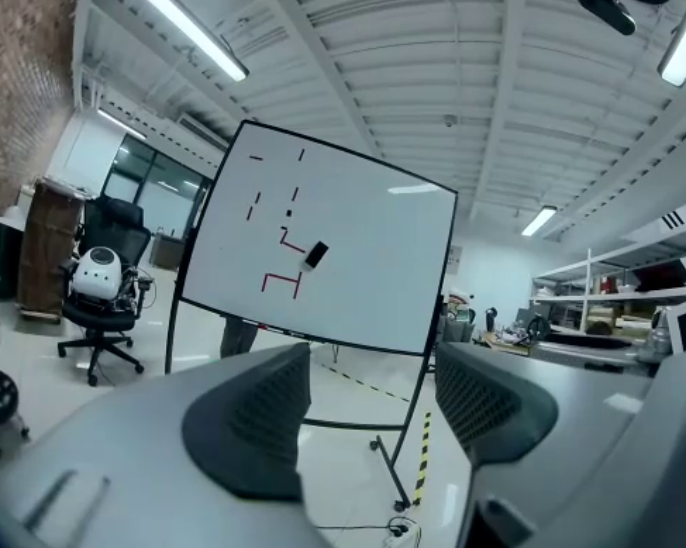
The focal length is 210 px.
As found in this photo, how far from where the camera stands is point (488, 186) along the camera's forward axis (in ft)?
8.805

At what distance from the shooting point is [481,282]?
3.639m

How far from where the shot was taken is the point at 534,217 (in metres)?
2.269

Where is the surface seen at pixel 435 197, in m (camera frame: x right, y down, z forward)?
(0.483, -0.395, 0.994)

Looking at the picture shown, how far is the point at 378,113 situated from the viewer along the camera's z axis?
198.7 centimetres

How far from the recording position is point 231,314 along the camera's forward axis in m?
0.904

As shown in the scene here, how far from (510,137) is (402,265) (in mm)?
2151

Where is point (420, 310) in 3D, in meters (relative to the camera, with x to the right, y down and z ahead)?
(0.375, 0.187, 1.001)

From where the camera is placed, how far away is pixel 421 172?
3015 millimetres

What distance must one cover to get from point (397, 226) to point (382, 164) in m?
0.327

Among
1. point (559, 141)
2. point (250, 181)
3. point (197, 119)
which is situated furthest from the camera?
point (197, 119)

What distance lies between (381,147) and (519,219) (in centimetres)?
327.1

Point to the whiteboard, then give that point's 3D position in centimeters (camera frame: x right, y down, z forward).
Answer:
[347, 265], at (1.8, -3.7, 95.1)

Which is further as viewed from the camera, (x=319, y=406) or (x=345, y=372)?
(x=345, y=372)

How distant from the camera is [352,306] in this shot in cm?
96.0

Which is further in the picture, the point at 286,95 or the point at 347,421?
the point at 286,95

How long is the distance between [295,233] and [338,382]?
6.190 feet

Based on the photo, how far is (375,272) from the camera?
3.174 ft
